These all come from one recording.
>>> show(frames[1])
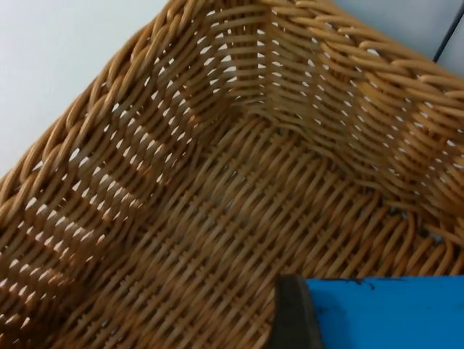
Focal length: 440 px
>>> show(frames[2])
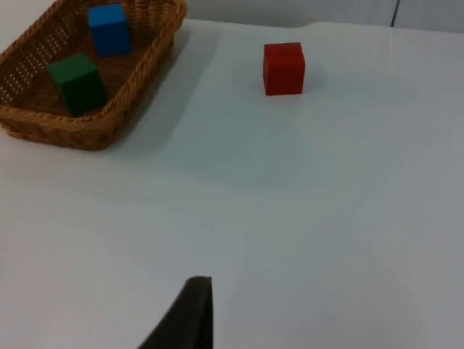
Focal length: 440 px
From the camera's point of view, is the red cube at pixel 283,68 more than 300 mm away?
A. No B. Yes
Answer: B. Yes
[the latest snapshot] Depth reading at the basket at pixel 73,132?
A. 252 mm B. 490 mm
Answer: B. 490 mm
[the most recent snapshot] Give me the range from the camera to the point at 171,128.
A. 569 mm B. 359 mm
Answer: A. 569 mm
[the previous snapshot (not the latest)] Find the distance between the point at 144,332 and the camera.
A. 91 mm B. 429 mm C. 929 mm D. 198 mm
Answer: D. 198 mm
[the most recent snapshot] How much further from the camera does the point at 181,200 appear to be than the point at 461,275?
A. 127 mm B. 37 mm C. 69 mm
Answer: C. 69 mm
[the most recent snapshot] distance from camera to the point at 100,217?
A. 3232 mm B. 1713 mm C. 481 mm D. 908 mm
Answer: C. 481 mm
